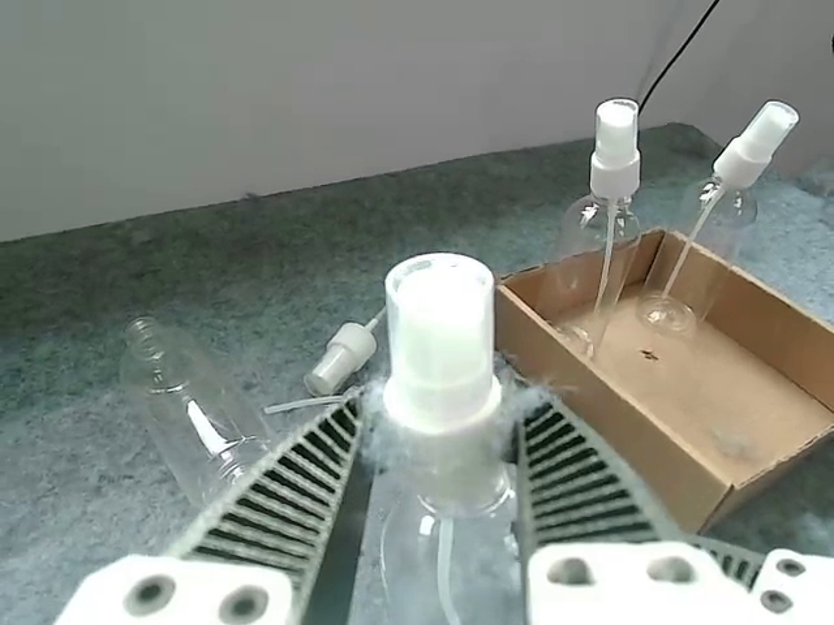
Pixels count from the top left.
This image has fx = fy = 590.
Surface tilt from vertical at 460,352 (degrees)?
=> 14 deg
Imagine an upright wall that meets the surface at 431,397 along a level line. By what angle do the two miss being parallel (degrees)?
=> 15 deg
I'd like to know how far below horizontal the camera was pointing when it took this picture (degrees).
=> 39 deg
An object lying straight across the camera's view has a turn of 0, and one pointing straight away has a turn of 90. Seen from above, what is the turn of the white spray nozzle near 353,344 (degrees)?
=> 59 deg
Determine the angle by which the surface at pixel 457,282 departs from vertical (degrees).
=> 81 deg
